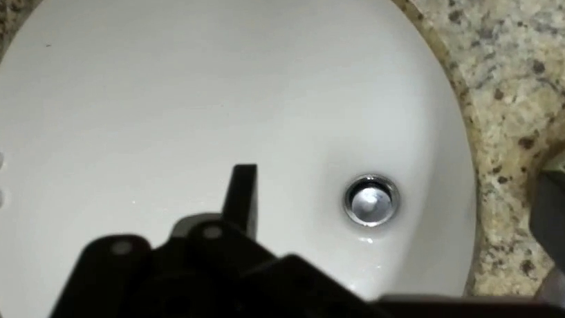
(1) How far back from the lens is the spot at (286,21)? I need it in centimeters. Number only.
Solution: 30.3
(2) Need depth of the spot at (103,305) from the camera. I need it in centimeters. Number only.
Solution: 9.3
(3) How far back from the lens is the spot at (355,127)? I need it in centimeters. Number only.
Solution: 42.9
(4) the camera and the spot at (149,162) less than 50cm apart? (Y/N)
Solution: Y
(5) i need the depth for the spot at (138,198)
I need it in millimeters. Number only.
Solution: 396
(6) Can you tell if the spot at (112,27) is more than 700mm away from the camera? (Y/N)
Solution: N
